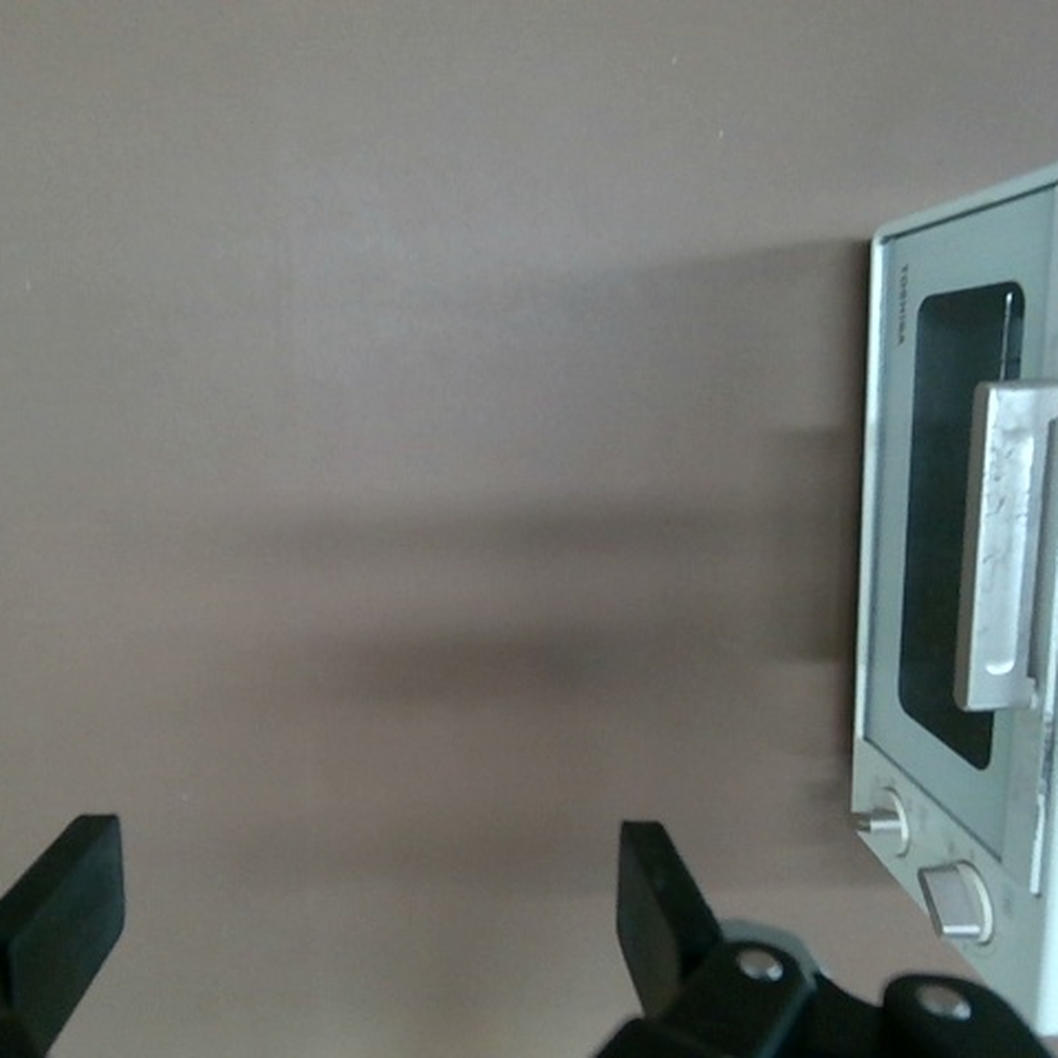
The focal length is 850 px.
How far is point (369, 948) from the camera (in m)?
0.583
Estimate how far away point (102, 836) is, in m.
0.132
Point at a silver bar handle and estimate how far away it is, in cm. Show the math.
Location: (1015, 413)
Edge pixels: (988, 710), (1019, 381)
Span in the image = √((1019 − 988)² + (710 − 381)²) = 330 px
True span ≈ 13.4 cm
Distance from the camera = focal length × true span ÷ span in the image = 850 × 13.4 ÷ 330 = 34.5 cm
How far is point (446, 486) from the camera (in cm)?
52.6
